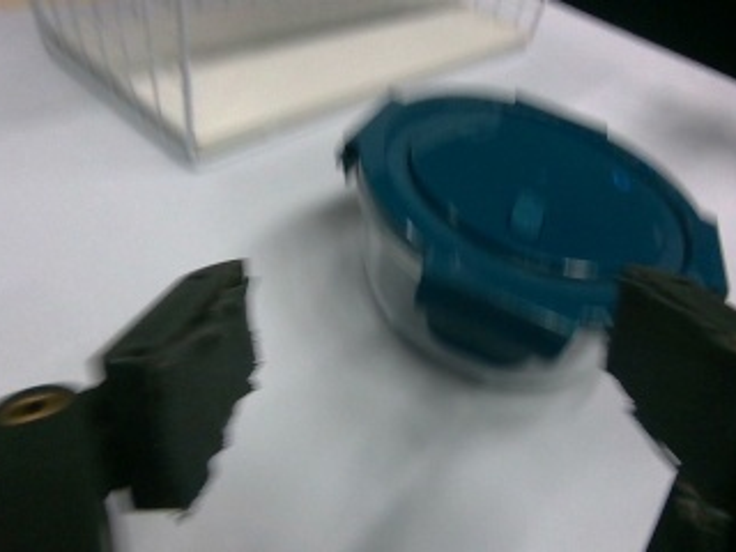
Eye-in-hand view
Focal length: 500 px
### Find the distance between point [424, 357] and the camera. Round it. Write numbers in words.
Twenty-one centimetres.

### Need depth of point [555, 300] from the camera. Round it. Write numbers in words.
Sixteen centimetres.

### Point [424, 141] is how far from the camera? Round it. Write numbers in words.
Twenty-one centimetres.

### Along the viewing direction, how far away is the container at [530, 217]? Round it. Write numbers in words.
Eighteen centimetres.

### distance point [424, 357] and the container at [530, 217]
Round it. Write numbers in words.
Seven centimetres.

### Measure the straight-line distance from point [555, 300] to point [573, 224]. Round it. Write numbers in words.
Four centimetres.

